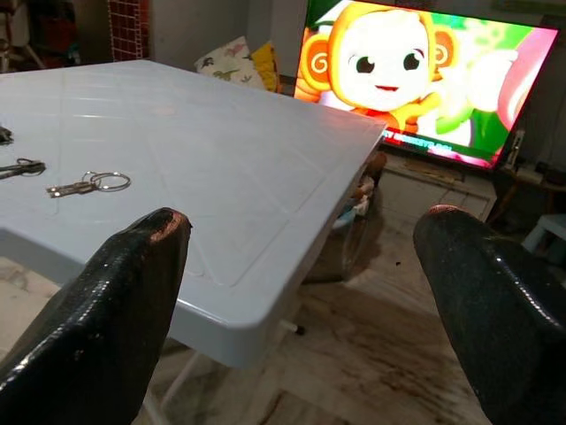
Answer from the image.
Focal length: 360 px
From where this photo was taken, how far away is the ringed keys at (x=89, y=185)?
roughly 40.2 cm

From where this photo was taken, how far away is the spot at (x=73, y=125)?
roughly 55.7 cm

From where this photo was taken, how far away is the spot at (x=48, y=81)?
roughly 80.1 cm

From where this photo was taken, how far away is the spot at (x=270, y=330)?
roughly 28.1 cm

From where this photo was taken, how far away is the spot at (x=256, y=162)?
roughly 53.0 cm

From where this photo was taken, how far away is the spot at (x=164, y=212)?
roughly 9.4 cm

